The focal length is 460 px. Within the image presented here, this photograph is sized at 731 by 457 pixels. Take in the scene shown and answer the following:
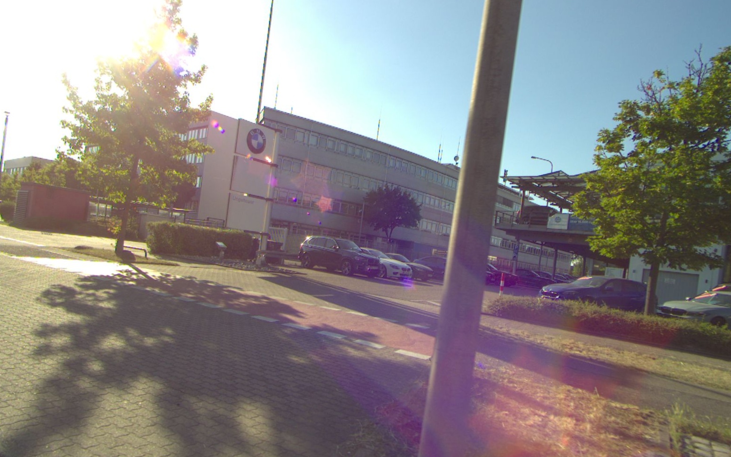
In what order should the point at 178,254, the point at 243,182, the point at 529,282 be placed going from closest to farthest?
1. the point at 243,182
2. the point at 178,254
3. the point at 529,282

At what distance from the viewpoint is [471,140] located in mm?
2496

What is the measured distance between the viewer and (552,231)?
1349 inches

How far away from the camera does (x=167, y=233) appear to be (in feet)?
65.2

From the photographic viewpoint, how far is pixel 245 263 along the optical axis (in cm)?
2033

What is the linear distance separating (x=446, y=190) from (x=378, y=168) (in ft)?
49.9

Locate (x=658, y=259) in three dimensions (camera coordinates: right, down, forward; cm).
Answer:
(715, 74, 1165)

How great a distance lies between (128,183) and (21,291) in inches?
351

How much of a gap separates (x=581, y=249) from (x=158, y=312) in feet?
130

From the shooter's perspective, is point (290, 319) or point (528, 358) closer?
point (528, 358)

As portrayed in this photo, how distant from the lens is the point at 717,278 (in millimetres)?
26576

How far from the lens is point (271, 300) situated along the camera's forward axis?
10.3 meters

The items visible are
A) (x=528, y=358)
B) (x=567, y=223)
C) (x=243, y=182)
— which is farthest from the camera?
(x=567, y=223)

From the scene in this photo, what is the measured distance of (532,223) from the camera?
35.2 meters

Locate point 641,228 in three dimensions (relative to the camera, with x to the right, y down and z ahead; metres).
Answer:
(7.68, 0.02, 13.29)

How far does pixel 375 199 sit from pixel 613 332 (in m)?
46.9

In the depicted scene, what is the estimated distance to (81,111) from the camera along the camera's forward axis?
569 inches

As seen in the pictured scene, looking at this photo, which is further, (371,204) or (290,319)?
(371,204)

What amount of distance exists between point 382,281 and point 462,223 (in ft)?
62.0

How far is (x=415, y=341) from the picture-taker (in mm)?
7659

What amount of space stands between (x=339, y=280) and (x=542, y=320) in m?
8.37

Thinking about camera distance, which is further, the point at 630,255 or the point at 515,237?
the point at 515,237

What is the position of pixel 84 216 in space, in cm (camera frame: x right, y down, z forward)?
(-2035, -79, 3277)
